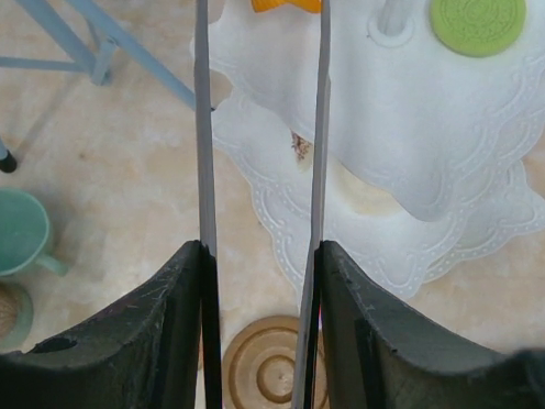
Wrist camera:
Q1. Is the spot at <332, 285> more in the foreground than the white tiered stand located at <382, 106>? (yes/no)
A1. yes

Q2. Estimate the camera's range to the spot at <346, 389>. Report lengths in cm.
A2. The camera is 9.4 cm from the spot at <346, 389>.

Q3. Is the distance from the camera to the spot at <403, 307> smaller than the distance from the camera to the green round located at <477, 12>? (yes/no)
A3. yes

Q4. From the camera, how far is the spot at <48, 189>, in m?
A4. The camera is 0.519 m from the spot at <48, 189>.

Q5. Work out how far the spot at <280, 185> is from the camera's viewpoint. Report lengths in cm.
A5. Its depth is about 34.6 cm.

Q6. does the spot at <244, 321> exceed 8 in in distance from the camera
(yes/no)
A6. yes

